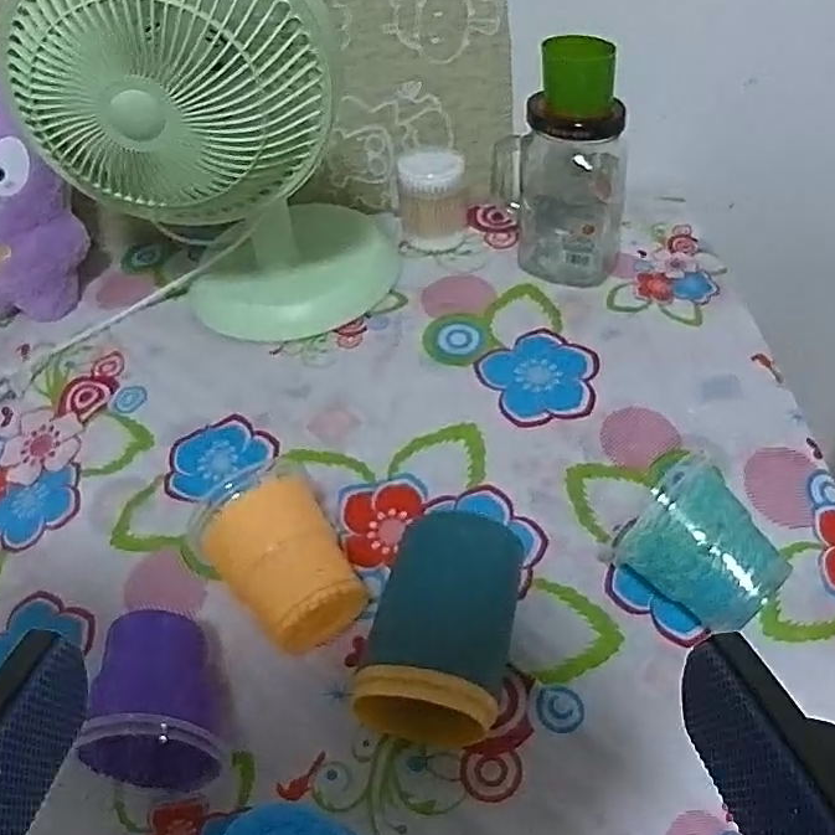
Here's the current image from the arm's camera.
1. Direction check: does moving the orange cup located at 283,558 to the purple cup located at 153,701 mean going left or right in the image?
Left
2. what's the camera-frame offset from the dark teal cup located at 439,627 to the orange cup located at 283,558 (left/right, up/down, forward/back)? [m]
Left 0.074 meters / up 0.026 meters / forward 0.032 meters
3. If the robot picked up the orange cup located at 283,558 and carried it over to the purple cup located at 153,701, would it move up or down in the image?
Down
4. Would the dark teal cup located at 439,627 be narrow enough to fit between fingers spread 0.12 meters apart? Return a boolean.
True
